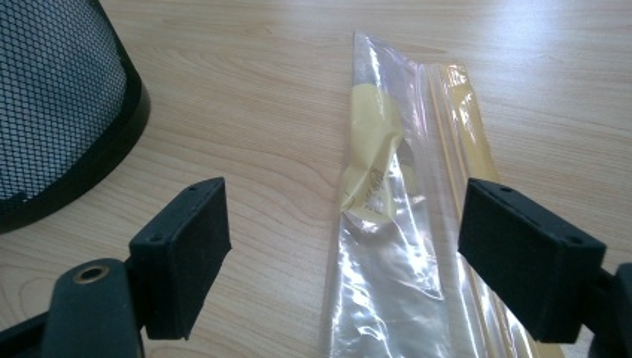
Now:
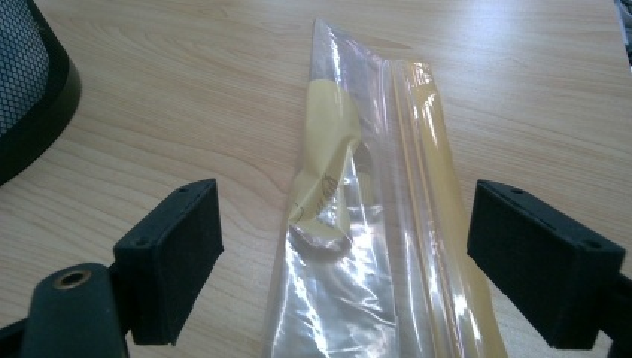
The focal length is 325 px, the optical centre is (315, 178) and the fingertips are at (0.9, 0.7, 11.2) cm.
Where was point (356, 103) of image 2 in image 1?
[397, 104]
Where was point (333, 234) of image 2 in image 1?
[381, 220]
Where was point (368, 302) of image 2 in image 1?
[417, 279]
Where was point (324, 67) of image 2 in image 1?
[365, 74]
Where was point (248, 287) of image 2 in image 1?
[306, 268]
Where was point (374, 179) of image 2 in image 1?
[416, 172]
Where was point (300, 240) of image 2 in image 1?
[352, 226]
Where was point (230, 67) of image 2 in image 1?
[277, 79]
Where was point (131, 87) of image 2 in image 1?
[192, 100]
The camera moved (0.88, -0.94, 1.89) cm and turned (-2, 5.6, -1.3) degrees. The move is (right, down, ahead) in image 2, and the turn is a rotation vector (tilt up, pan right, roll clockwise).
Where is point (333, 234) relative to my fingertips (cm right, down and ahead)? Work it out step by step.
In image 1: (381, 220)
Lens distortion: small
Without the rotation = (381, 220) rotated by (2, -5.6, 1.3) degrees = (347, 209)
Shift in y = 209 - 234 = -25 px
Pixels from centre = 209 - 178 = 31 px
Depth = (focal length * move down - pixels from centre * move ahead) / shift = (325 * (-0.94) - 31 * 1.89) / (-25) = (-305.5 - 58.59) / (-25) = -364.09 / (-25) = 14.6 cm
Right of the camera = (x - centre x) * depth / focal length = (333 - 315) * 14.6 / 325 = 0.8 cm
Down from the camera = (y - centre y) * depth / focal length = (234 - 178) * 14.6 / 325 = 2.5 cm
Offset = (right, down, depth) - fingertips = (0.8, 2.5, 14.6) - (0.9, 0.7, 11.2) = (-0.1, 1.8, 3.4) cm
Would closing now pinch that exact spot? no
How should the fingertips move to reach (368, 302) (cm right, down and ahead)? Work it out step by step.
In image 1: (417, 279)
Lens distortion: small
Without the rotation = (417, 279) rotated by (2, -5.6, 1.3) degrees = (380, 266)
Shift in y = 266 - 302 = -36 px
Pixels from centre = 266 - 178 = 88 px
Depth = (focal length * move down - pixels from centre * move ahead) / shift = (325 * (-0.94) - 88 * 1.89) / (-36) = (-305.5 - 166.32) / (-36) = -471.82 / (-36) = 13.1 cm
Right of the camera = (x - centre x) * depth / focal length = (368 - 315) * 13.1 / 325 = 2.1 cm
Down from the camera = (y - centre y) * depth / focal length = (302 - 178) * 13.1 / 325 = 5.0 cm
Offset = (right, down, depth) - fingertips = (2.1, 5.0, 13.1) - (0.9, 0.7, 11.2) = (1.2, 4.3, 1.9) cm
Would closing now pinch that exact spot? no
